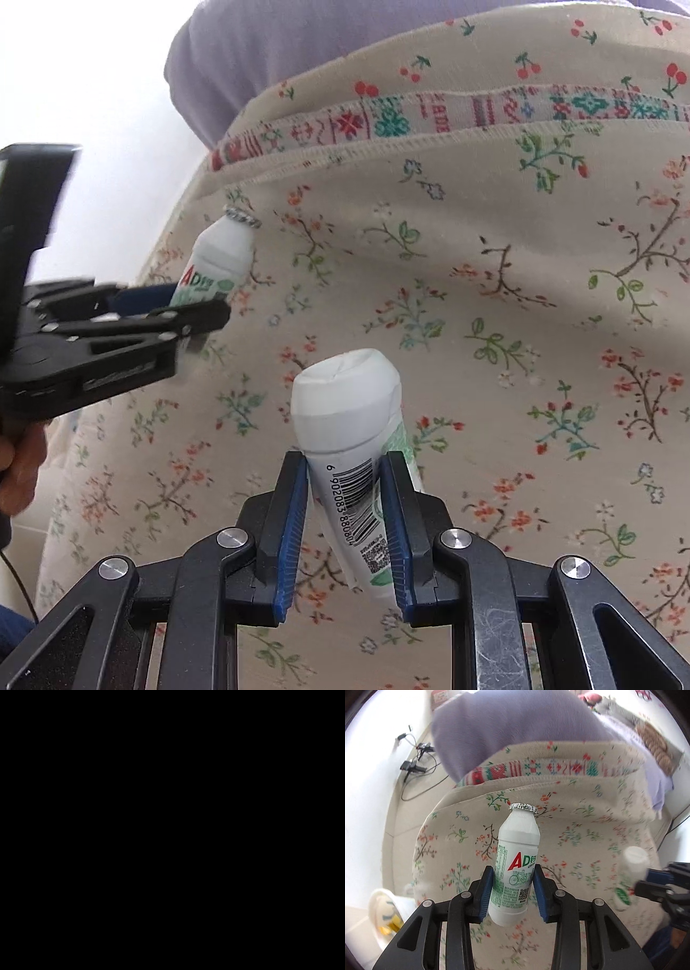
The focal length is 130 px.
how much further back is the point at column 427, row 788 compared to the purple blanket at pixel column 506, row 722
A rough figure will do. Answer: 56 cm
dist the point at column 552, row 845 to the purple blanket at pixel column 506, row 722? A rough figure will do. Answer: 17 cm
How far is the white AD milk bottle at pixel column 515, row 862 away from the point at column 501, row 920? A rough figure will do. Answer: 6 cm
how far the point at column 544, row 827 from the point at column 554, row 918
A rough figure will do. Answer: 13 cm
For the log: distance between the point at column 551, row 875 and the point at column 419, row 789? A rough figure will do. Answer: 89 cm
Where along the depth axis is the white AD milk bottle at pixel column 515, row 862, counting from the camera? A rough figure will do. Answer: 10 cm
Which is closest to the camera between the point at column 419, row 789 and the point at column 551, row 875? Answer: the point at column 551, row 875
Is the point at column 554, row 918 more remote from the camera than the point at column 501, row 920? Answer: no
